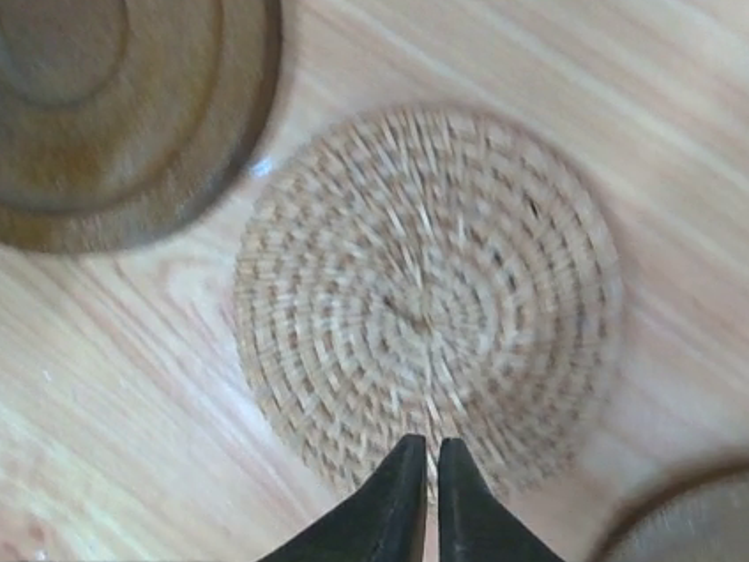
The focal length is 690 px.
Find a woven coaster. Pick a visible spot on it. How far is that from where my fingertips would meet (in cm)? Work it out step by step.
Where the fingertips would meet: pixel (431, 455), depth: about 14.9 cm
Woven coaster: pixel (428, 290), depth: about 16.6 cm
Forward = object depth - fingertip depth = 16.6 - 14.9 = 1.7 cm
Right of the fingertips: about -0.2 cm
Down from the fingertips: about -3.7 cm
Distance = sqrt(forward^2 + right^2 + down^2) = sqrt(1.7^2 + (-0.2)^2 + (-3.7)^2) = 4.1 cm
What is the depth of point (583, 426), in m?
0.168
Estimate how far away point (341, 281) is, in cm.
16.9
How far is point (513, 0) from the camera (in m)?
0.154
